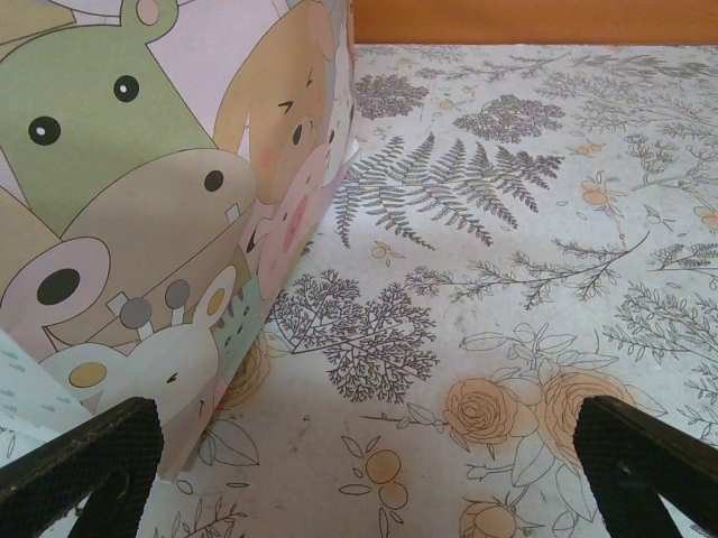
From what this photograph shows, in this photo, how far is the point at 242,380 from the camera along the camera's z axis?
0.590 feet

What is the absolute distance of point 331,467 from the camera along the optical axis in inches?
6.15

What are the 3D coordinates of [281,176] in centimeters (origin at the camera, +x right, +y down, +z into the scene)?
(-2.6, -3.1, 14.6)

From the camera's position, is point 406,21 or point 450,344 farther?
point 406,21

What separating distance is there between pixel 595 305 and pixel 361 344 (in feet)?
0.35

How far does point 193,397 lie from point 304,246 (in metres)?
0.10

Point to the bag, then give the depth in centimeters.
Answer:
[146,213], 10.1 centimeters

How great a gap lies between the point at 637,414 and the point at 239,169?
10.9 cm

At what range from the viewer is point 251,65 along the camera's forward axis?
110mm

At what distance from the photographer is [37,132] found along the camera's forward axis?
77mm

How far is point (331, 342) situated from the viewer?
189 millimetres

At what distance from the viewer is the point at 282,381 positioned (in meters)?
0.18

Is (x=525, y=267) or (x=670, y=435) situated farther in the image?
(x=525, y=267)

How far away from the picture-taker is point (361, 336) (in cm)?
19.1

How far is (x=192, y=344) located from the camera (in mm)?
131

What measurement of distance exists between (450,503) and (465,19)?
0.40 meters

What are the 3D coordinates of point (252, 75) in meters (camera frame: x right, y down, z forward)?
(-0.027, -0.050, 0.112)

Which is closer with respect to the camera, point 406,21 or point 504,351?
point 504,351
